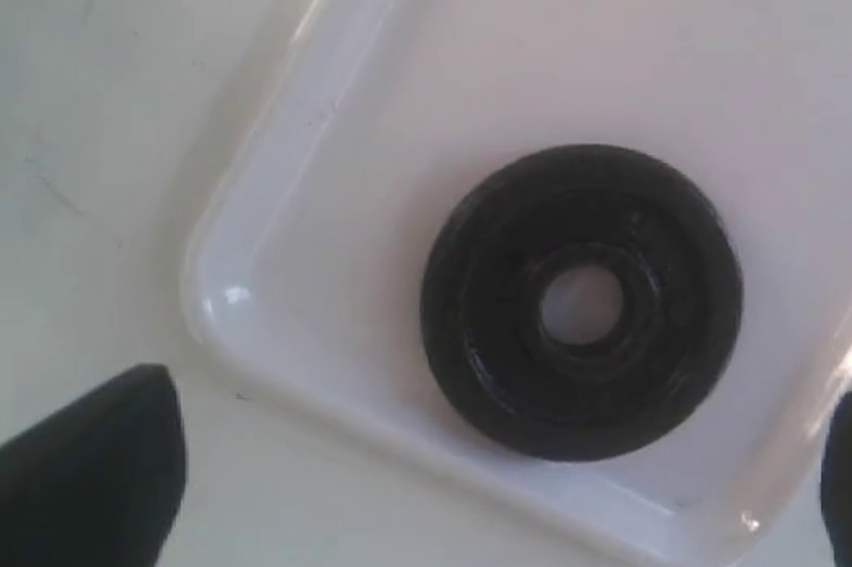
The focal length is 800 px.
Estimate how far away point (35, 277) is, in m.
0.222
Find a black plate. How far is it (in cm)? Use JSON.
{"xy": [491, 318], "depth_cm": 23.1}
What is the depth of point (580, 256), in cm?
23.3
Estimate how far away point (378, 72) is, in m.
0.231
